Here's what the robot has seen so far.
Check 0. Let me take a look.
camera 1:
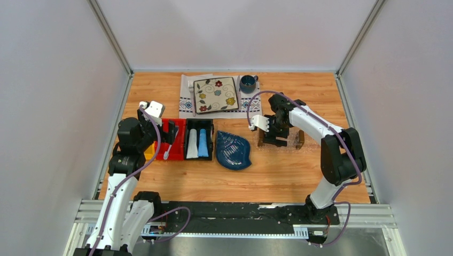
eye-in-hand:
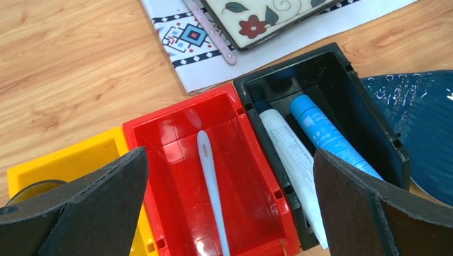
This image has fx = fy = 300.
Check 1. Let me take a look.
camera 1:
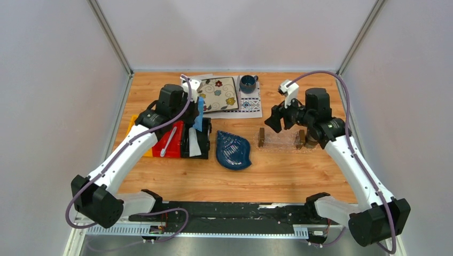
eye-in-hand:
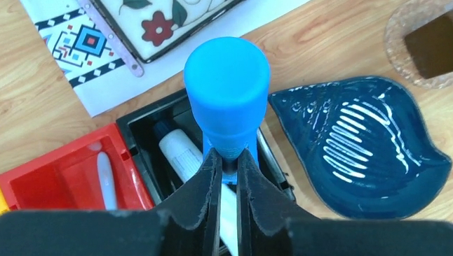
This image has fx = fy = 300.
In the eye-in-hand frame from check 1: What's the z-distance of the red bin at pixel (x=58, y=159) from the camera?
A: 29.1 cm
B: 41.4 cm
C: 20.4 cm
A
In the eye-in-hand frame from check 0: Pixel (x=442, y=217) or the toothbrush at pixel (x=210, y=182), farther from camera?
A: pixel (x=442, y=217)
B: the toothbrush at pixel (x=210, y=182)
B
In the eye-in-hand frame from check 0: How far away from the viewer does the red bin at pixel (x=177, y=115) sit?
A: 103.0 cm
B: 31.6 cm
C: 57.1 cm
B
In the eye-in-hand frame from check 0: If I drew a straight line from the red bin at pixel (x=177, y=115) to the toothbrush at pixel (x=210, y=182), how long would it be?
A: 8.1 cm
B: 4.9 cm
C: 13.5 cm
A
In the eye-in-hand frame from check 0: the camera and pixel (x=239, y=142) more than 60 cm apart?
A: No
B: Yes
A
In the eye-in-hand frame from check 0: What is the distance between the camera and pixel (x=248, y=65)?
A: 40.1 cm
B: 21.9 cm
A
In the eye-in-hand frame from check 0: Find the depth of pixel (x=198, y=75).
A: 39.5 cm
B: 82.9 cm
A
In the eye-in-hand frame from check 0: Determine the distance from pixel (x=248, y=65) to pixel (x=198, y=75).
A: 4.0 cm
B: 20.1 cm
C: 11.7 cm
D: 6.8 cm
D
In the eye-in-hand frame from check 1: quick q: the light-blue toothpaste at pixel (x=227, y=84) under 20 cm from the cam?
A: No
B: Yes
B
